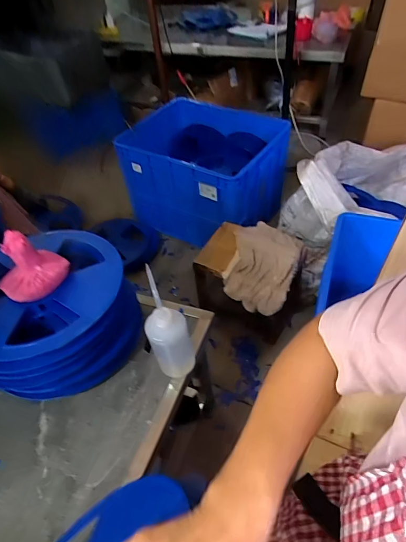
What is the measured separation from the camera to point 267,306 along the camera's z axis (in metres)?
1.02

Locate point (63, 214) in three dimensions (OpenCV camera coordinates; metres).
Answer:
(-0.697, -0.267, 1.836)

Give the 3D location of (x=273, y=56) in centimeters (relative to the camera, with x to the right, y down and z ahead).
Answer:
(42.0, -122.1, 220.3)

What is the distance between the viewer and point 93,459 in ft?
1.83

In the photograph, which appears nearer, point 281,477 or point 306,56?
point 281,477

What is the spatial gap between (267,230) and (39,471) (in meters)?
0.93

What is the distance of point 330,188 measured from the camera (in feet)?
4.21

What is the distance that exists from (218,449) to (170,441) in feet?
0.50

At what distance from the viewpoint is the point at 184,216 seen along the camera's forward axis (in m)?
1.54

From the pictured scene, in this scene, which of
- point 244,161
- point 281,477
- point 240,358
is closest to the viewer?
point 281,477

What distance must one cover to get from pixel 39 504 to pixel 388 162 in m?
1.78

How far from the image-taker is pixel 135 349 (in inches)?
28.14

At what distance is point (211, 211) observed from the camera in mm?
1457

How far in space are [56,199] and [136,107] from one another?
1.10m

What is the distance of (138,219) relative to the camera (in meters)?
1.73

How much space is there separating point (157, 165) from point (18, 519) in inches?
49.32

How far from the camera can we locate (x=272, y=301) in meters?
1.00

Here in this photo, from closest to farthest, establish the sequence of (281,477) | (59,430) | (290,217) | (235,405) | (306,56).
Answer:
(281,477)
(59,430)
(235,405)
(290,217)
(306,56)

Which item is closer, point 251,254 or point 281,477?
point 281,477

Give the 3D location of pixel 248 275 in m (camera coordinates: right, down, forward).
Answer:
(0.142, 0.020, 1.070)

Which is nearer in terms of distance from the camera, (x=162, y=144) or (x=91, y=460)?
(x=91, y=460)

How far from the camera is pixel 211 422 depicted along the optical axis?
40.08 inches

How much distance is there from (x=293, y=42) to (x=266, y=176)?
1.07 metres
